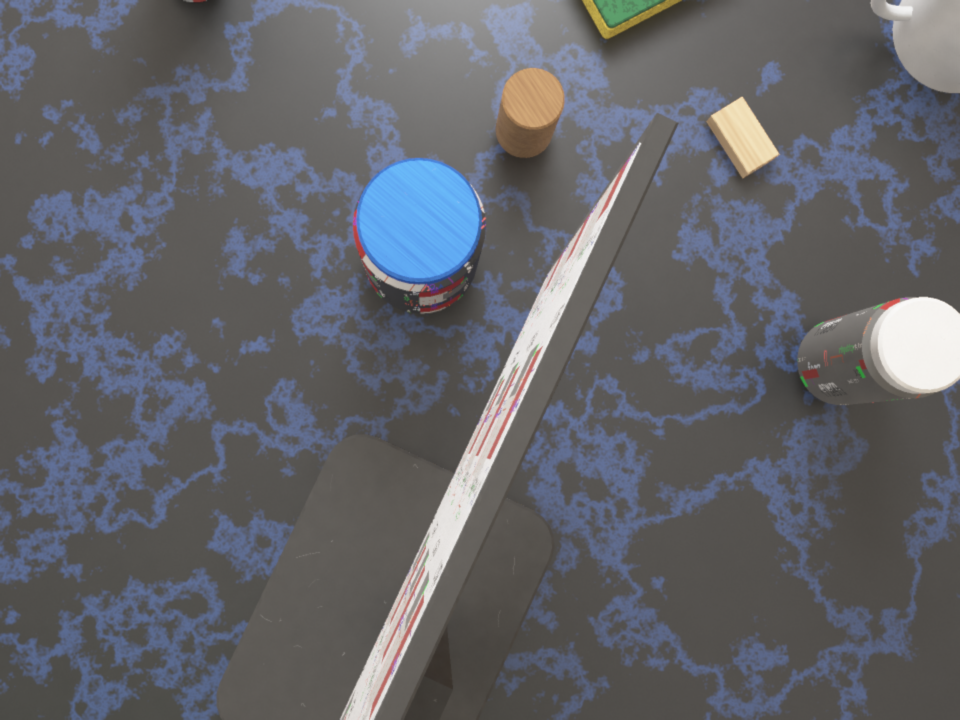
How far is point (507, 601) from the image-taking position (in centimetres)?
76.2

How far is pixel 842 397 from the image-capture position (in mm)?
744

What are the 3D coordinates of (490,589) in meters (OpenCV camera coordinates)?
(0.007, 0.158, 0.762)

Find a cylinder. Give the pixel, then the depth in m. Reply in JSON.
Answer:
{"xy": [529, 112], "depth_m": 0.723}

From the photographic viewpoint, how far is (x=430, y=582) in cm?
38.4

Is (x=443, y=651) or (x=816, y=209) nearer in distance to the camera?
(x=443, y=651)

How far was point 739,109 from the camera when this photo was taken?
0.790 m

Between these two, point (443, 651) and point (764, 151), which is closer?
point (443, 651)

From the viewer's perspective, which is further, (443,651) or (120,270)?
(120,270)

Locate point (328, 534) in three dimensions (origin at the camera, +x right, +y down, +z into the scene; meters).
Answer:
(-0.104, 0.119, 0.760)

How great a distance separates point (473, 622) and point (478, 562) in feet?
0.134

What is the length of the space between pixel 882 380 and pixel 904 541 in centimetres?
17.8

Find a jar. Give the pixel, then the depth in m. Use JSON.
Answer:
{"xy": [419, 234], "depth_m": 0.649}

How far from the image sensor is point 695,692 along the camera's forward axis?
2.535 ft

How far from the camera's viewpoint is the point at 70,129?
78.3 cm

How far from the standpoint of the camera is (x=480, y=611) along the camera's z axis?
760mm

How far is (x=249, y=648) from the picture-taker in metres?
0.751

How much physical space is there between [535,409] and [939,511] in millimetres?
543

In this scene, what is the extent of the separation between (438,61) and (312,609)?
396 mm
